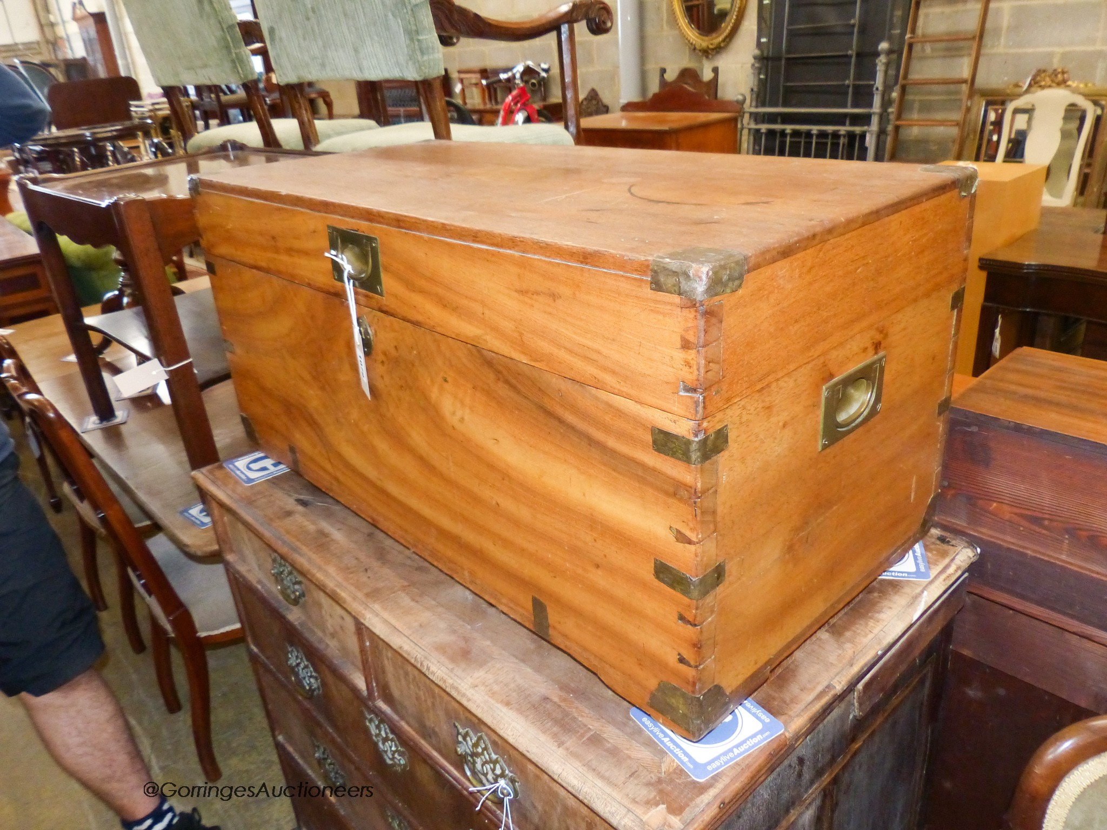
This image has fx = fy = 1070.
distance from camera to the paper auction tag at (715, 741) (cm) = 114.3
